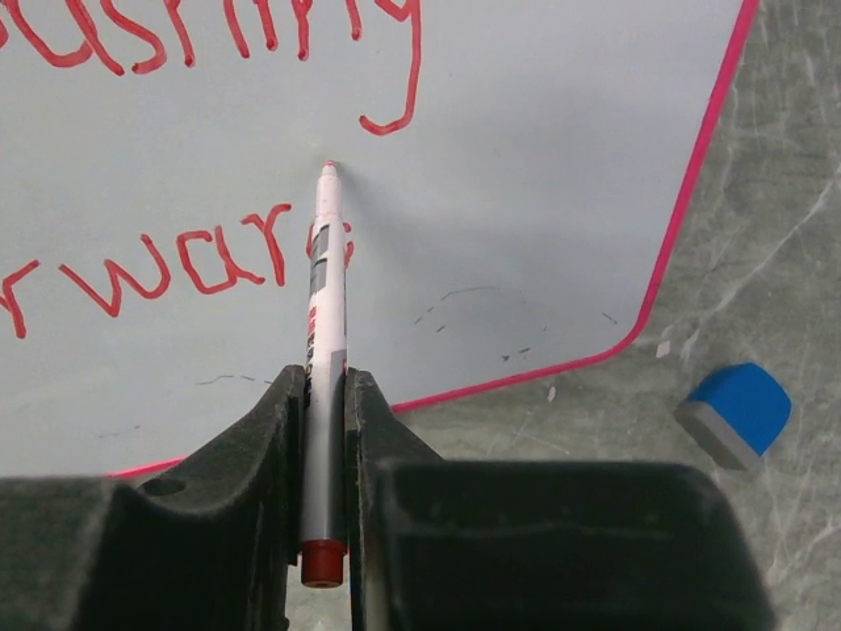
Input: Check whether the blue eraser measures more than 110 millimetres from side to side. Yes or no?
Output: No
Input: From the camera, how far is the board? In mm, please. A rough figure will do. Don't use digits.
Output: One hundred sixty-eight millimetres
